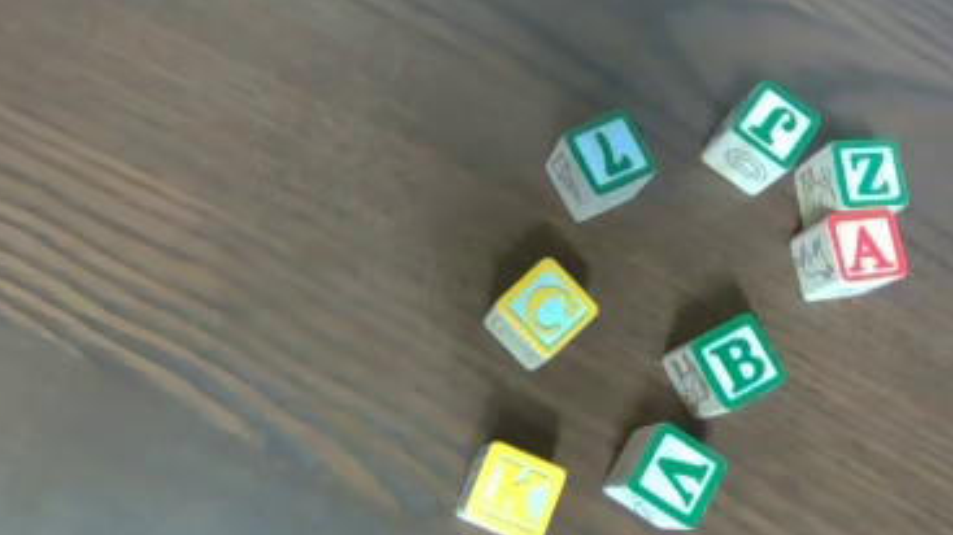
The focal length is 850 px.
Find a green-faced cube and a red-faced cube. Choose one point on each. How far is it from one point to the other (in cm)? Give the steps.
Green-faced cube: pixel (603, 164), depth ≈ 33.4 cm
Red-faced cube: pixel (850, 248), depth ≈ 33.9 cm
Gap in the image plane ≈ 10.6 cm
Depth gap = 33.9 − 33.4 = 0.5 cm
Straight-line distance = √(gap in the image plane² + depth gap²) = √(10.6² + 0.5²) = 10.6 cm
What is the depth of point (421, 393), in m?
0.342
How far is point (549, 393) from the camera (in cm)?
34.7
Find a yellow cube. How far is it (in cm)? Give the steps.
Location: (515, 481)
Opposite edges: (471, 476), (552, 510)
Apparent size = √((552 − 471)² + (510 − 476)²) = 88 px
True size ≈ 3.2 cm
Distance = focal length × true size ÷ apparent size = 850 × 3.2 ÷ 88 = 30.9 cm
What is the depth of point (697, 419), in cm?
35.1
